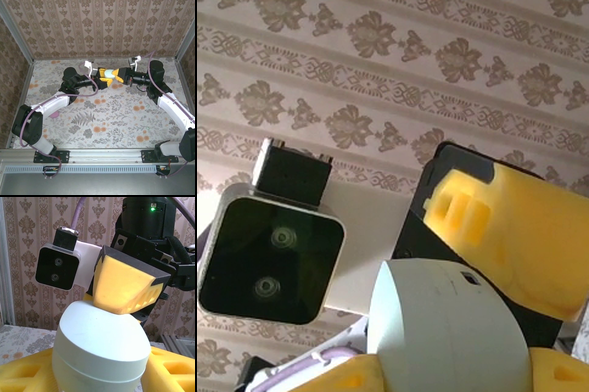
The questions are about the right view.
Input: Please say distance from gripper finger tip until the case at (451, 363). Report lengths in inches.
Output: 0.6 in
